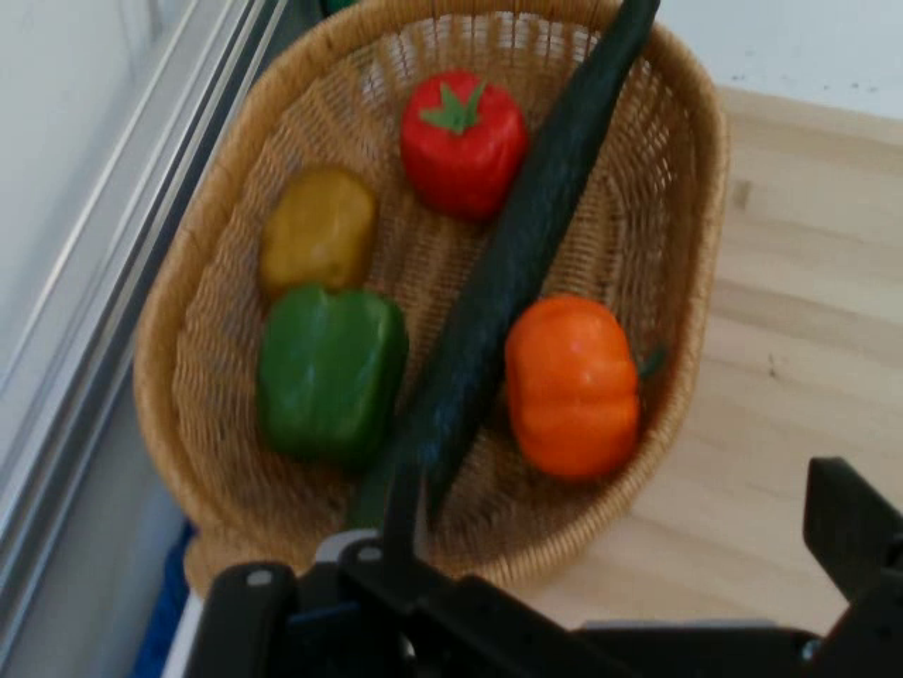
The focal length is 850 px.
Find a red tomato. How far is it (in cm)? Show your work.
Position in the image: (463, 140)
Opposite edges: (429, 207), (486, 84)
Size in pixels = sqrt((486 - 429)**2 + (207 - 84)**2) = 136 px
Physical size ~ 7.4 cm
Distance = focal length * physical size / size in pixels = 850 * 7.4 / 136 = 46.2 cm
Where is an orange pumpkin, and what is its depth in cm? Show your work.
Position in the image: (570, 386)
Opposite edges: (572, 294), (572, 482)
Size in pixels = 482 - 294 = 188 px
Physical size ~ 8.5 cm
Distance = focal length * physical size / size in pixels = 850 * 8.5 / 188 = 38.4 cm
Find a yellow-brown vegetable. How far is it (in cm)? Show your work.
Position in the image: (318, 229)
Opposite edges: (262, 229), (375, 239)
Size in pixels = sqrt((375 - 262)**2 + (239 - 229)**2) = 113 px
Physical size ~ 6.0 cm
Distance = focal length * physical size / size in pixels = 850 * 6.0 / 113 = 45.1 cm
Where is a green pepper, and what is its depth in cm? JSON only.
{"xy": [332, 369], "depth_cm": 40.1}
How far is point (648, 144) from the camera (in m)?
0.500
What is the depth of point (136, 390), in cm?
40.1
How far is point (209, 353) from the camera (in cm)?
45.0
